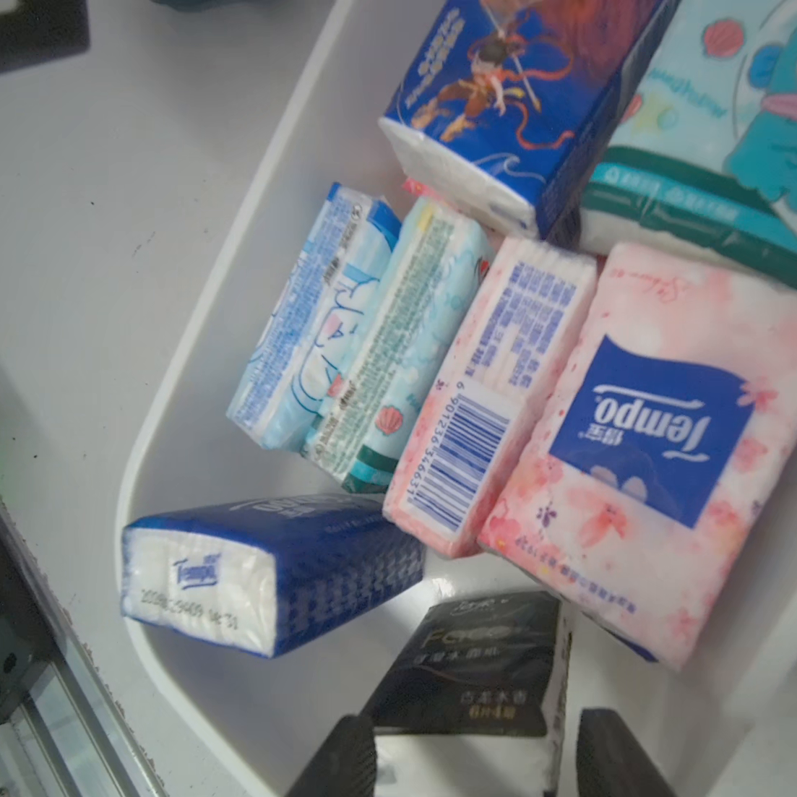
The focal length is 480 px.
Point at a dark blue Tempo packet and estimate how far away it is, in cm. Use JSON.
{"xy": [272, 579], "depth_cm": 10.3}
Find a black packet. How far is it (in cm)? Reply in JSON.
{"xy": [473, 652], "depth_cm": 12.6}
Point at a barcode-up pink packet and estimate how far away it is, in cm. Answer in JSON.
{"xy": [489, 406], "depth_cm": 11.3}
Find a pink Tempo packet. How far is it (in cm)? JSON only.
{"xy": [662, 451], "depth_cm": 9.6}
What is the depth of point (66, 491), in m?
0.240
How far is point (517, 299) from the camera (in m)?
0.113
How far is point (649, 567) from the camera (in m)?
0.094
